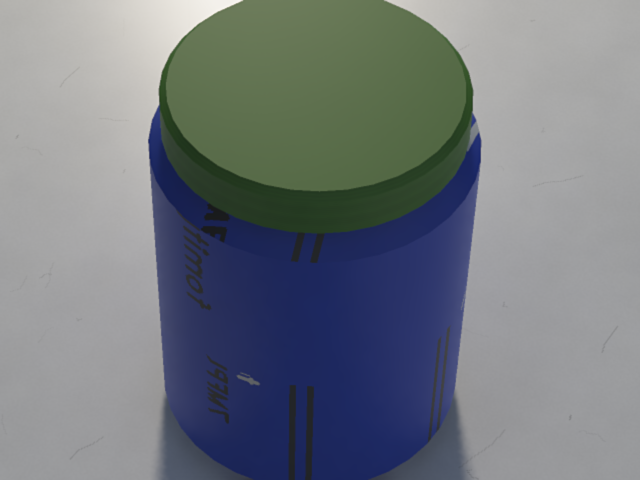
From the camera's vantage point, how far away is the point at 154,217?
503 millimetres

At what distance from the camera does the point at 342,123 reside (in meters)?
0.472

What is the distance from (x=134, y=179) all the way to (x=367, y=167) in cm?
18.4

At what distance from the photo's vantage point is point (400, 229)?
47.1 cm

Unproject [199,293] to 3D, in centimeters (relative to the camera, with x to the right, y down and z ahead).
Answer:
(-3.2, 1.4, 49.3)

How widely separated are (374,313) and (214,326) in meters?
0.044

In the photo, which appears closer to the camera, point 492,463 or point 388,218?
point 388,218

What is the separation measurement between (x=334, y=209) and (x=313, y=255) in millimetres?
15

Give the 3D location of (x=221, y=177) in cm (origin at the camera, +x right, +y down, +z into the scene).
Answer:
(-2.4, -1.5, 46.1)

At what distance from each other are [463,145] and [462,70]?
0.022 meters

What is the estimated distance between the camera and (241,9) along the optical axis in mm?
502

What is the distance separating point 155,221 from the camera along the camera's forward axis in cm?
50.3

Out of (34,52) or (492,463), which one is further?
(34,52)

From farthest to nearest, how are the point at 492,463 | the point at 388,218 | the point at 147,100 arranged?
the point at 147,100
the point at 492,463
the point at 388,218

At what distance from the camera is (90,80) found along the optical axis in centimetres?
66.4

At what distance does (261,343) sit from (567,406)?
0.120m

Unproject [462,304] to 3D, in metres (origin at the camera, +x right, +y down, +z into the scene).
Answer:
(0.040, 0.018, 0.527)

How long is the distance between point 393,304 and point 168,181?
67 mm

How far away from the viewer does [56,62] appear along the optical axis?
670 millimetres

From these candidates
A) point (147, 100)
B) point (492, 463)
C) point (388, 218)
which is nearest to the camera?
point (388, 218)

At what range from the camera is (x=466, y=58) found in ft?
2.216

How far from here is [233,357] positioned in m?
0.502
